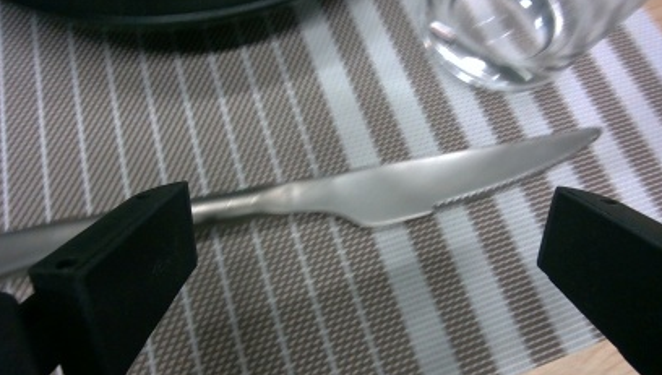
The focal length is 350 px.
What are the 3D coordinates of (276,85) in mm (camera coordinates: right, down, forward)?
(-21, -39, 136)

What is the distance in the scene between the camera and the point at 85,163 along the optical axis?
0.406ft

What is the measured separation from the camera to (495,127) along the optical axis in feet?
0.437

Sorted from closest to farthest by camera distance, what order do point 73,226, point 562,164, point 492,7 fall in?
point 73,226 < point 562,164 < point 492,7

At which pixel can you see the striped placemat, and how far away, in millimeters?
(258,112), 132 millimeters

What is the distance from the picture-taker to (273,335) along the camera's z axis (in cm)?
10.8

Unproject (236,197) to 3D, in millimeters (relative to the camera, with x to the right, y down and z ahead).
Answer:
(-31, 3, 115)

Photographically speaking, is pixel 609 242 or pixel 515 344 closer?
pixel 609 242

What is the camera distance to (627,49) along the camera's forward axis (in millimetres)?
147

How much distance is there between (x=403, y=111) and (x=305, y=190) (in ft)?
0.163

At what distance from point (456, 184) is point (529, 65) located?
0.065 m

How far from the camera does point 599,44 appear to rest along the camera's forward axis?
0.147 meters

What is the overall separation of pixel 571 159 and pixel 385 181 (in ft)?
0.238

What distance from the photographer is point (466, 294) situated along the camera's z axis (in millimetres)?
114

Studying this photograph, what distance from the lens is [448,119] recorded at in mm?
133

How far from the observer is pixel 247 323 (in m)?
0.109

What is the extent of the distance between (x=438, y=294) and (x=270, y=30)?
12.0 centimetres

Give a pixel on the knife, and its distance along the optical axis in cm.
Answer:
(380, 189), 11.9 cm
